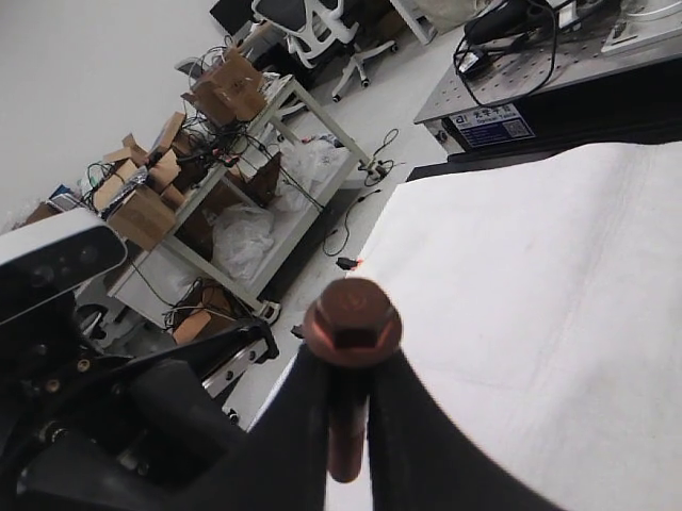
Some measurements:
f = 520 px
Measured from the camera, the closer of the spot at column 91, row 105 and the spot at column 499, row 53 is the spot at column 499, row 53.
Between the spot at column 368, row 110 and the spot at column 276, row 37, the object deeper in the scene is the spot at column 276, row 37.
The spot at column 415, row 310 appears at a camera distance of 0.64m.
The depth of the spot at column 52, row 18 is 3.70m.
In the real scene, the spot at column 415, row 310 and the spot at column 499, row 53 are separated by 0.43m, point to point.
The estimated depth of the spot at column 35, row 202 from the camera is 3.60m.
